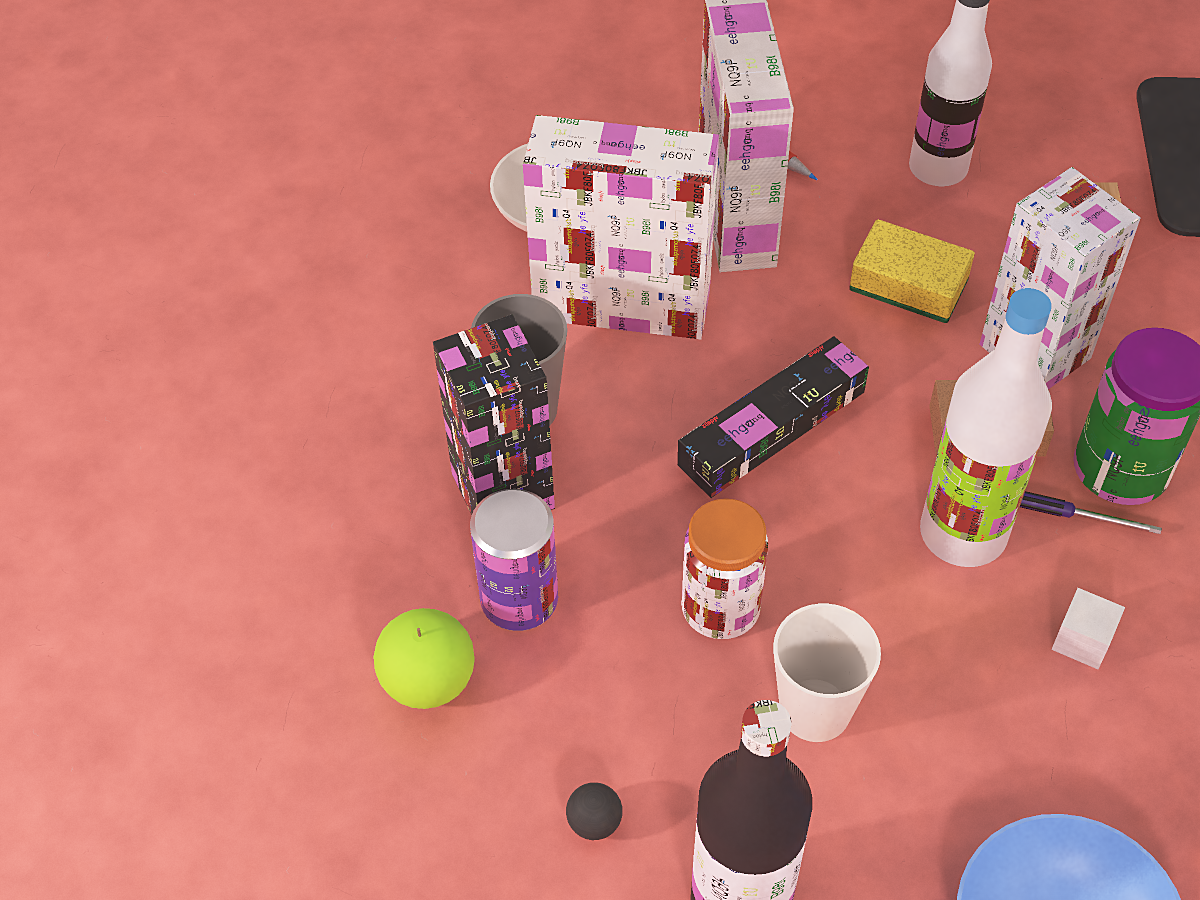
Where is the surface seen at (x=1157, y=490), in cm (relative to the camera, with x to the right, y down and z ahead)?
(48.1, 3.5, 148.4)

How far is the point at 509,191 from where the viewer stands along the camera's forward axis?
1.708 metres

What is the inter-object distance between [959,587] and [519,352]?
0.425 m

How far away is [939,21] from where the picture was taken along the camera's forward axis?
1.868 m

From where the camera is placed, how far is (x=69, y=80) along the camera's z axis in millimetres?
1832

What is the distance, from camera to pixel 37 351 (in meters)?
1.616

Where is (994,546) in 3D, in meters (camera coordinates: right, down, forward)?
(0.332, 0.081, 1.446)

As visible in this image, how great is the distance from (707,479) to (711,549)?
0.166 meters

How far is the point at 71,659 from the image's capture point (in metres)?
1.425

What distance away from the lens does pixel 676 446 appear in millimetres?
1543

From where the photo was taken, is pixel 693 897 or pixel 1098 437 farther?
pixel 1098 437

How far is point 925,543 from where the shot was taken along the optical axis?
4.854 feet

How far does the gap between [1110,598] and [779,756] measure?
0.500 meters

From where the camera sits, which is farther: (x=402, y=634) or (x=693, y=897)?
(x=402, y=634)

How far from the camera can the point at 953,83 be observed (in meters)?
1.615

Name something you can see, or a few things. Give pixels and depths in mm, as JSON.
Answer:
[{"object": "screwdriver", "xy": [1071, 510], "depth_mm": 1483}, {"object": "cup", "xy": [824, 666], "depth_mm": 1386}]

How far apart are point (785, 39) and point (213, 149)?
0.619 meters

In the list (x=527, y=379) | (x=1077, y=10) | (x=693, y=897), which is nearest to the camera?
(x=693, y=897)
